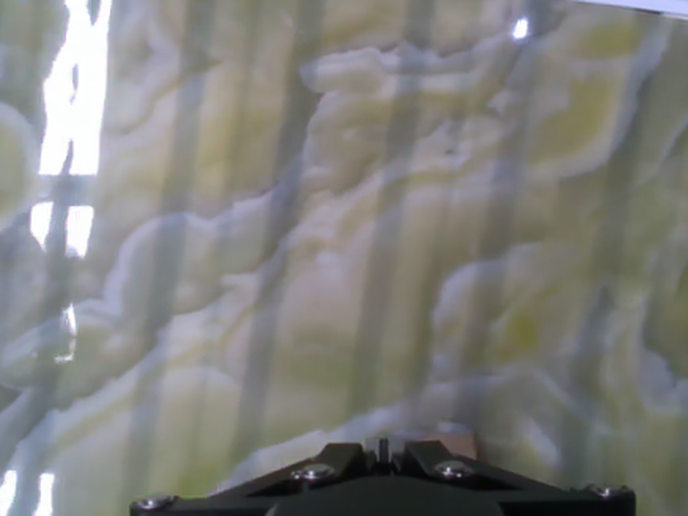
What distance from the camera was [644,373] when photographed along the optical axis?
0.816 feet

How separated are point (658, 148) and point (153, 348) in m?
0.198

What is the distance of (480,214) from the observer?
25.4cm

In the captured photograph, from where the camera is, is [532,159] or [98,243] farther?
[98,243]

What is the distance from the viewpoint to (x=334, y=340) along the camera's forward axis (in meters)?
0.264

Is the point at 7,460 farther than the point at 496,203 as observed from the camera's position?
Yes

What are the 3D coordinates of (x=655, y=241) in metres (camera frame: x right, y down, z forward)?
(0.111, -0.006, 0.246)

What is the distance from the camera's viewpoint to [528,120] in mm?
250

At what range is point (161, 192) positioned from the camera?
10.62 inches

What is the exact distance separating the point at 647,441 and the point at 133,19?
0.242 m

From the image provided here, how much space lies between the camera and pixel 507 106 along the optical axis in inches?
9.88

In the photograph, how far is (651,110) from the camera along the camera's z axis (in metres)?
0.244

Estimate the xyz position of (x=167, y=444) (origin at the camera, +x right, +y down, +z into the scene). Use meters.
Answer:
(-0.066, 0.070, 0.274)

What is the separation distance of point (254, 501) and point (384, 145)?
16.5 centimetres

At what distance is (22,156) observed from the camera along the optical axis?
0.276 m

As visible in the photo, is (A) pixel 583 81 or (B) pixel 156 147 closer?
(A) pixel 583 81

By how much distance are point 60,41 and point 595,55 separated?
0.639ft

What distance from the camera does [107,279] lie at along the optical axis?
27.4cm

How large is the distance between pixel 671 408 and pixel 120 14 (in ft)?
0.806

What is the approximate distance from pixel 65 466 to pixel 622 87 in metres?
0.249

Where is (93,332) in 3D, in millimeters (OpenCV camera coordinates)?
(-93, 28, 276)
